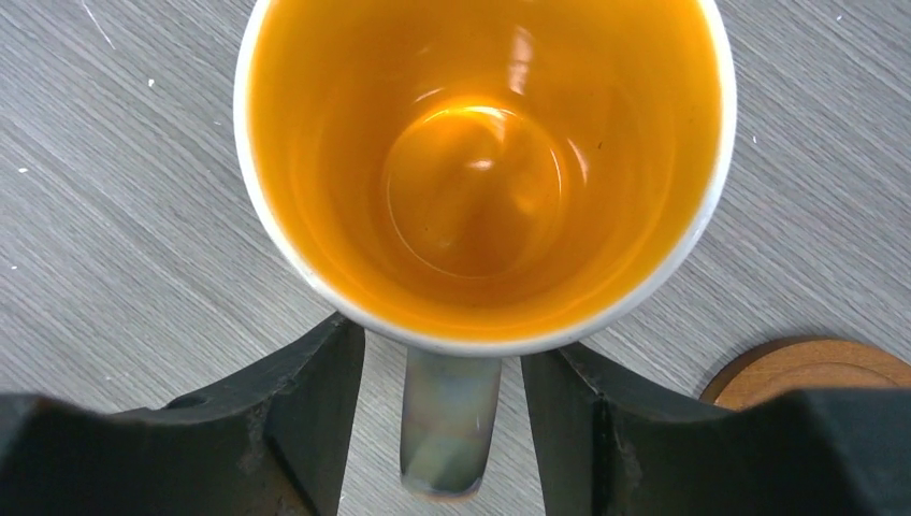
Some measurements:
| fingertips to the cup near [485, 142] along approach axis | 66mm |
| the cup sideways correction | 16mm right |
